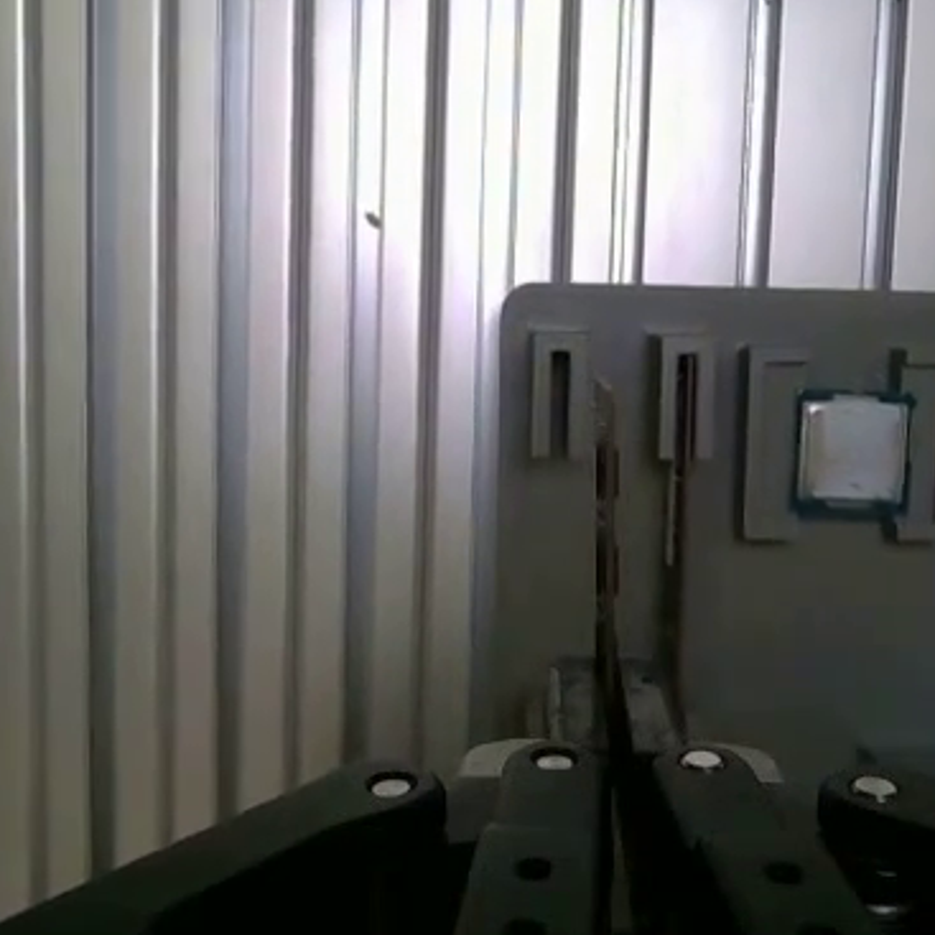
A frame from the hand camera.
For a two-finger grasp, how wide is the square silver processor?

About 3.3 cm.

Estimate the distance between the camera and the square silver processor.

About 29.5 cm.

